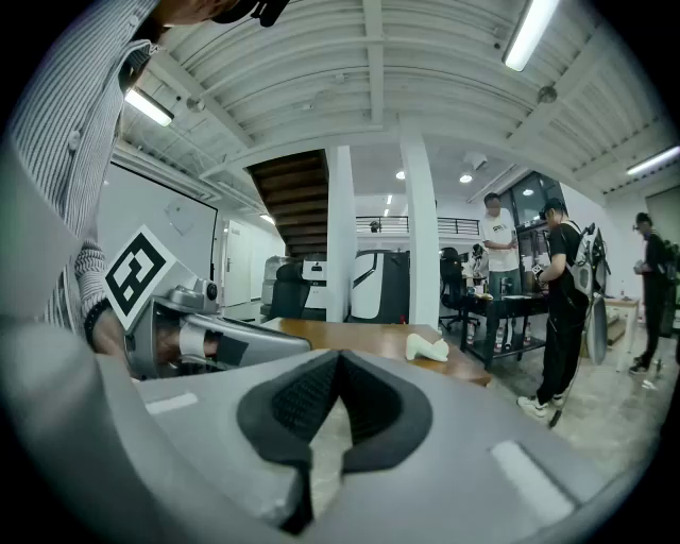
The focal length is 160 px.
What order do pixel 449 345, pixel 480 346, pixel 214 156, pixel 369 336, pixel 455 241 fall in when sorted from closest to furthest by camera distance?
pixel 449 345 → pixel 369 336 → pixel 480 346 → pixel 214 156 → pixel 455 241

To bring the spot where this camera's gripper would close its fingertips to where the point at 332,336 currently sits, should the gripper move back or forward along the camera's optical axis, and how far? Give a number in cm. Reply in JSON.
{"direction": "forward", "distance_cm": 66.5}

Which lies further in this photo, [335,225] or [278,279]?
[335,225]

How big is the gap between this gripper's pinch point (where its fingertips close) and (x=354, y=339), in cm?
68.3

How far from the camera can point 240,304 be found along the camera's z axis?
360.4cm

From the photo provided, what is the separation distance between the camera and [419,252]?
1.31 m

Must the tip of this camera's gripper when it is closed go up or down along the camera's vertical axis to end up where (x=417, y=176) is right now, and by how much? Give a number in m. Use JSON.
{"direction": "up", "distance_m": 0.951}

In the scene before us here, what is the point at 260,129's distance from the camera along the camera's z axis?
1561 millimetres

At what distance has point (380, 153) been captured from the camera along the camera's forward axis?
448.1cm

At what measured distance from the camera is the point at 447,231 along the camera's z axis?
6729 mm

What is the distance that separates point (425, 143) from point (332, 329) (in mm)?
2252

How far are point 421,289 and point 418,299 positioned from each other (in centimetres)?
8.7

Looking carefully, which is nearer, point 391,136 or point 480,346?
point 480,346

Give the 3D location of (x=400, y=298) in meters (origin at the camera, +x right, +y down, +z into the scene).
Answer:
(0.659, 0.313, 1.723)

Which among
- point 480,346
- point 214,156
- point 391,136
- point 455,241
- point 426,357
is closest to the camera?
point 426,357

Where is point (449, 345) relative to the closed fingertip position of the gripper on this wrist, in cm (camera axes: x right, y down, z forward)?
(47.8, 27.6, 47.3)

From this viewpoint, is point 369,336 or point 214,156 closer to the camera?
point 369,336

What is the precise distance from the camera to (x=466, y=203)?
21.370 ft

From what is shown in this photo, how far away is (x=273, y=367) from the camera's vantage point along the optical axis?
0.07 metres

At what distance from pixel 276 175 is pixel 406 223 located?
630.8 centimetres

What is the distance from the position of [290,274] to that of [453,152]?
6457 mm

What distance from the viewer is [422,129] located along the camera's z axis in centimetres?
130.3

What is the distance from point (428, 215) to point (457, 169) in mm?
6167

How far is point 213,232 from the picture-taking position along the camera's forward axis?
1.39 m

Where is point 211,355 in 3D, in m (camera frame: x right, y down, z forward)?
(-0.105, 0.069, 0.099)

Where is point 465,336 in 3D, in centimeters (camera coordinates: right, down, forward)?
(127.7, 67.9, 133.0)

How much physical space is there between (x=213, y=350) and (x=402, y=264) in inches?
72.11
